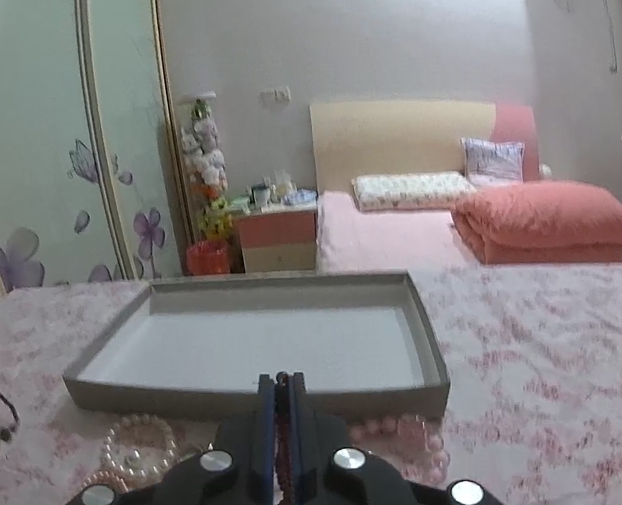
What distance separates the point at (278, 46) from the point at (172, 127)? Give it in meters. They're about 0.851m apart.
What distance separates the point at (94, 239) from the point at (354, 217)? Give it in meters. They're about 1.224m apart.
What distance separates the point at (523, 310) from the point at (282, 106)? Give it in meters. They're about 2.152m apart.
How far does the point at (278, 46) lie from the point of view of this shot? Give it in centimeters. Estimated at 214.3cm.
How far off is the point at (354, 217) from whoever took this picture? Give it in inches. I'd say 74.0in.
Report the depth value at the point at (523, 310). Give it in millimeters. Depth: 397mm.
